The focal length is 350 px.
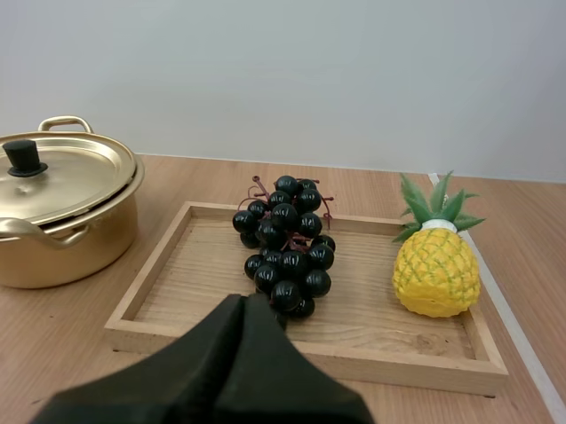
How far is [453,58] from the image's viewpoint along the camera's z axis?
1.263ft

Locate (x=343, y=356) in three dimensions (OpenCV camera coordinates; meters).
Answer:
(0.038, 0.091, 0.216)

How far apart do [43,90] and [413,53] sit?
47.5 cm

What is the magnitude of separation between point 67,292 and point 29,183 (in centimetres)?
9.4

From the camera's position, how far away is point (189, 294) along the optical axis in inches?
10.74

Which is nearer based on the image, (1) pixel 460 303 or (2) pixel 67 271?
(1) pixel 460 303

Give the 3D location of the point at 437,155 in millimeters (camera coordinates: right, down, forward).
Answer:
(205, -75, 454)

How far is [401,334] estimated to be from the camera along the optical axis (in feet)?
0.807

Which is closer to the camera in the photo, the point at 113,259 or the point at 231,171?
the point at 113,259

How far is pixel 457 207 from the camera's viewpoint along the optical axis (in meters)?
0.276

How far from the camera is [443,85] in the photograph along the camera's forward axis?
0.403 m

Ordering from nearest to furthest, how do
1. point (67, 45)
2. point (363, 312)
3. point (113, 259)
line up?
point (363, 312), point (113, 259), point (67, 45)

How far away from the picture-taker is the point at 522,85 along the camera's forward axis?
0.393 metres

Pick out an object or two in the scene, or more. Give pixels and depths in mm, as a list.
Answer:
- grapes (285, 243): 281 mm
- pineapple (436, 270): 228 mm
- tray (190, 292): 275 mm

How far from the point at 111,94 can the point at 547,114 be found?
549 millimetres

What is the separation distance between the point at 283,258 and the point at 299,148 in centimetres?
25.4

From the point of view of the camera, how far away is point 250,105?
0.443 meters

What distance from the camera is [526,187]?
1.456 ft
